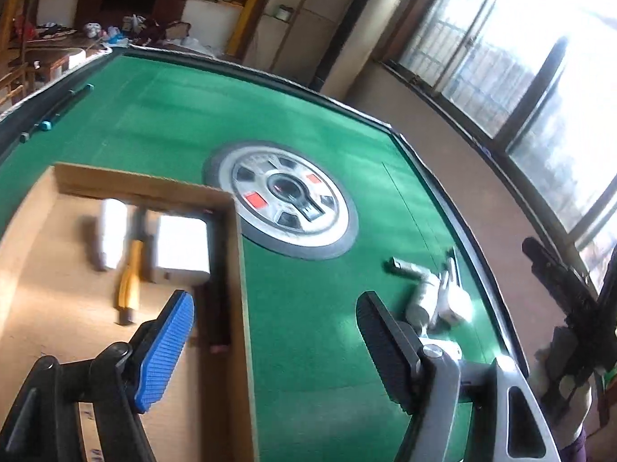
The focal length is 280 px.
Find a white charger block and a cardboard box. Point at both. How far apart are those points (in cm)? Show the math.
White charger block: at (181, 247), depth ≈ 22.2 cm
Cardboard box: at (153, 183), depth ≈ 25.1 cm
Difference in the image plane ≈ 7.1 cm
Depth difference = 25.1 − 22.2 = 2.9 cm
Total distance = √(difference in the image plane² + depth difference²) = √(7.1² + 2.9²) = 7.7 cm
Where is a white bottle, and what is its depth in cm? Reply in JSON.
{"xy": [111, 233], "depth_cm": 21.6}
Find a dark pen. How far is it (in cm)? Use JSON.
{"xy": [213, 315], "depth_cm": 21.3}
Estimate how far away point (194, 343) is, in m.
0.196
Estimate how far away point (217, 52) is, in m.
2.030
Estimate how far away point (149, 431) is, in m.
0.135
